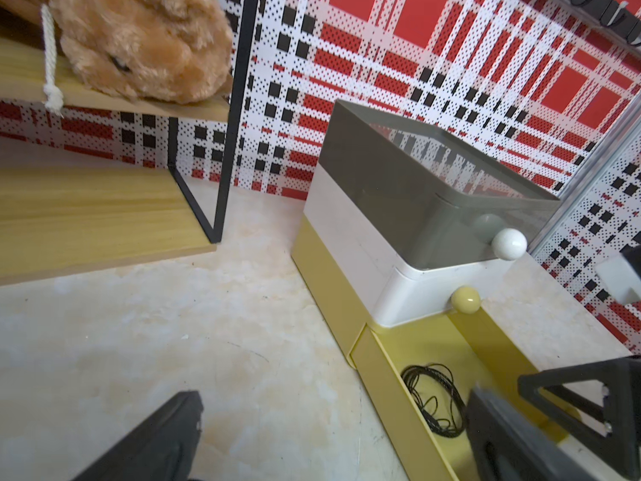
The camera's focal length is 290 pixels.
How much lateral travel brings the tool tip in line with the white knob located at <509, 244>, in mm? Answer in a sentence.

Compared with the fingertips, the white knob located at <509, 244> sits off to the side by 159 millimeters to the right.

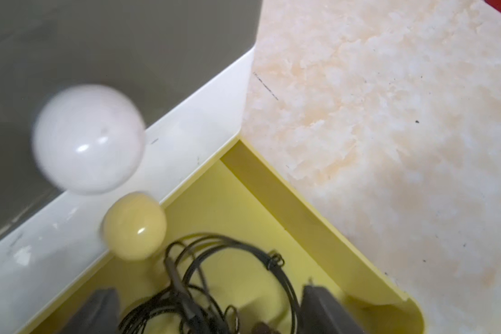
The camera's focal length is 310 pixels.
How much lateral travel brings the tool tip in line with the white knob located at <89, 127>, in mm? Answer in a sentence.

Compared with the fingertips, the white knob located at <89, 127> sits off to the side by 29 millimeters to the left.

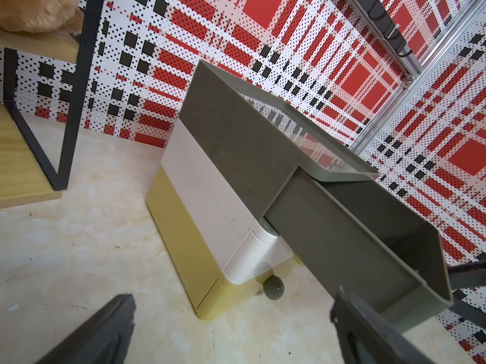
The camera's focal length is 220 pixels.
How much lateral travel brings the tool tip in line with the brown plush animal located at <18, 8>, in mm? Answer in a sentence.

Compared with the fingertips, the brown plush animal located at <18, 8> sits off to the side by 136 millimeters to the left.

